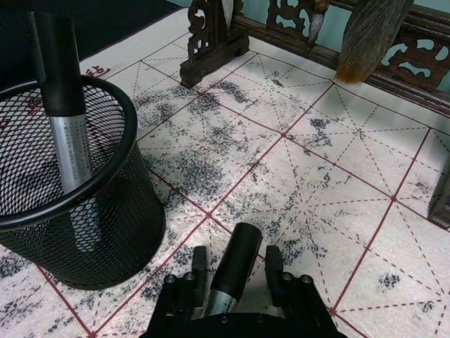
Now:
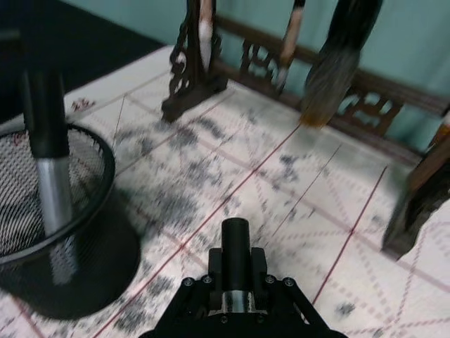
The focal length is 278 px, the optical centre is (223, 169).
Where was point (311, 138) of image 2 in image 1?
[345, 98]
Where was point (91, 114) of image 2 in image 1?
hidden
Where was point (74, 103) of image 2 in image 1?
[88, 71]
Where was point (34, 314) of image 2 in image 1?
[60, 283]
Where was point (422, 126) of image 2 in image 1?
out of view
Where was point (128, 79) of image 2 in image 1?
[143, 44]
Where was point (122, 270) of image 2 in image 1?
[147, 239]
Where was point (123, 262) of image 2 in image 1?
[148, 230]
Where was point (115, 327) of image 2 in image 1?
[142, 296]
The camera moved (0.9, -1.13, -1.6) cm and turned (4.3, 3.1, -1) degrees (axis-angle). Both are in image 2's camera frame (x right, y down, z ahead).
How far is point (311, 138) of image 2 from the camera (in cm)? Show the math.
Match in image 1: (345, 98)
Lens distortion: small
Corrected for the turn = (345, 98) rotated by (-4.3, -3.1, 1) degrees = (327, 123)
Parallax in x = 327 - 311 = 16 px
Pixels from centre = 327 - 223 = 104 px
Depth = (focal length × move right - pixels from centre × move ahead) / parallax = (278 × 0.9 - 104 × (-1.6)) / 16 = (250.2 - (-166.4)) / 16 = 416.6 / 16 = 26.0 cm
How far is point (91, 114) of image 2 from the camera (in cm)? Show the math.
Match in image 1: hidden, so can't triangulate
Depth by eye ≈ 28.7 cm
